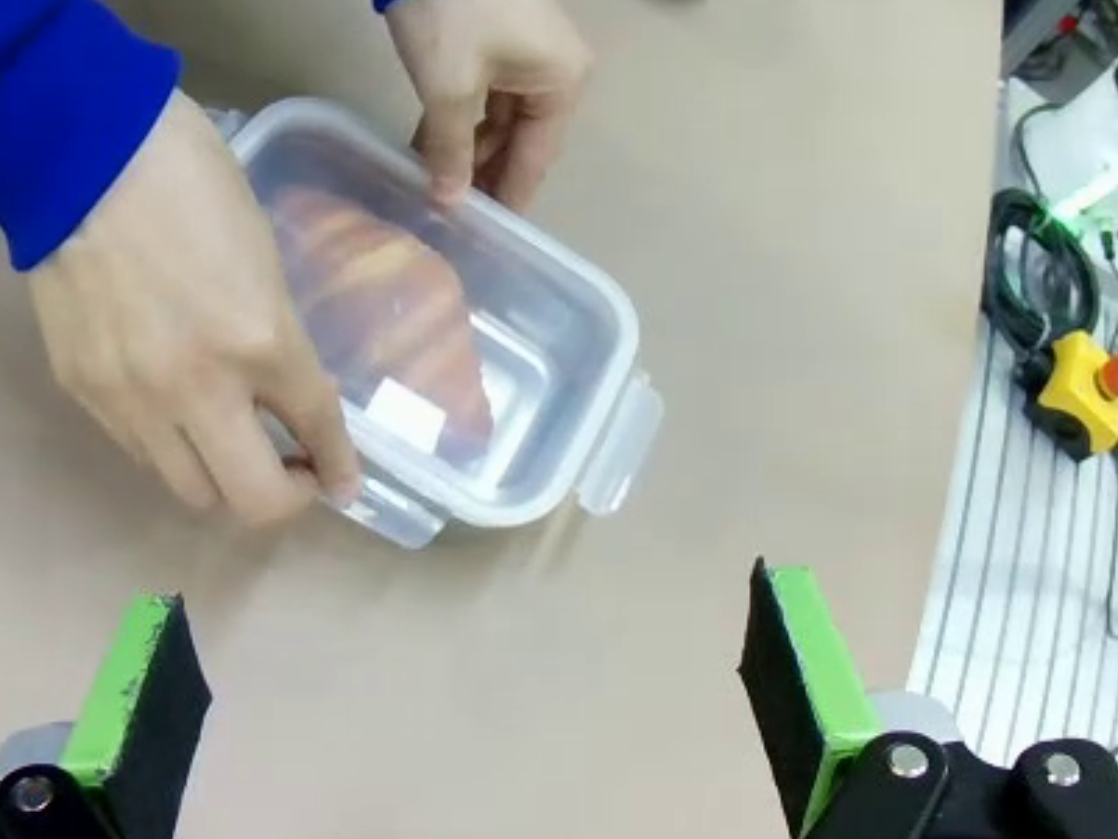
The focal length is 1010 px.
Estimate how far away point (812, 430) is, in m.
0.507
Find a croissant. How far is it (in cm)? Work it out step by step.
Pixel: (380, 296)
Opposite edges: (328, 194), (462, 461)
Apparent size = √((462 - 328)² + (461 - 194)²) = 299 px
Physical size ≈ 13.0 cm
Depth = focal length · physical size / apparent size = 1010 · 13.0 / 299 = 43.9 cm
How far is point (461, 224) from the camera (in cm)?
44.2
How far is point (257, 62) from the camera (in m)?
0.515
